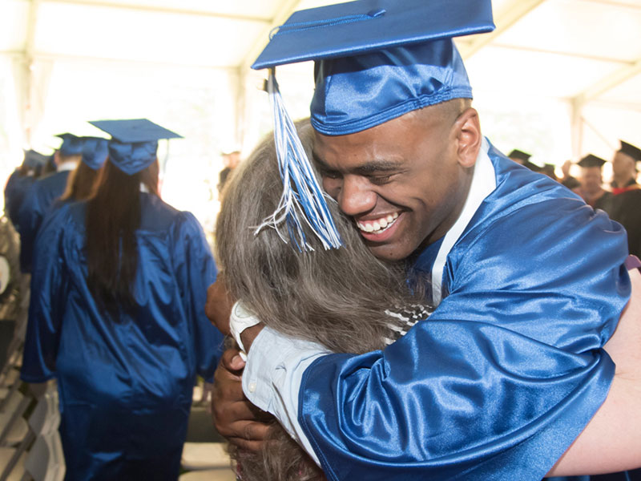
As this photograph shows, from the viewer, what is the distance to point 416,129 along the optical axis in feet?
3.42

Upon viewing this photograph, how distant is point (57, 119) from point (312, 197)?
42.3 ft

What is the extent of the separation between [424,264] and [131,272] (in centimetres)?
217

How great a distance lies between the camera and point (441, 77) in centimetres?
106

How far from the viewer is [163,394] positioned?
3185 millimetres

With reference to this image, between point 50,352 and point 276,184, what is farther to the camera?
point 50,352

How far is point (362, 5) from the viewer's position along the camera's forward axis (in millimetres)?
1123

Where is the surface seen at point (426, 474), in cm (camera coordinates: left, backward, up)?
(-15, -89, -34)

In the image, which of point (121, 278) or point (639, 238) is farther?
point (639, 238)

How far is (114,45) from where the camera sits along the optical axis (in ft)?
39.2

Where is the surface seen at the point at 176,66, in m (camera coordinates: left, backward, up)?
(2.92, -12.69, 3.55)

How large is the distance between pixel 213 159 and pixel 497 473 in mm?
13051

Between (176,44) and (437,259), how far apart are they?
11808 millimetres

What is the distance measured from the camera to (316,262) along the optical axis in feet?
3.76

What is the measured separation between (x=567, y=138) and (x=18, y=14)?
1152 centimetres

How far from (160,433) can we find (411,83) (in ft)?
8.95

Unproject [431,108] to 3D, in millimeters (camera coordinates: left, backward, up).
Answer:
(-191, -1051, 226)

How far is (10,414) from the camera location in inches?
144

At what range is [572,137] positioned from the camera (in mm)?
14071

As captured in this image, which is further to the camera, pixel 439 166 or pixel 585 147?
pixel 585 147

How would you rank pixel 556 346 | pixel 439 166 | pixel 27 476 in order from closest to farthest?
pixel 556 346 → pixel 439 166 → pixel 27 476

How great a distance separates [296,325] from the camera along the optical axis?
107 centimetres

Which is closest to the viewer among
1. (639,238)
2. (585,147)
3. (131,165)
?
(131,165)
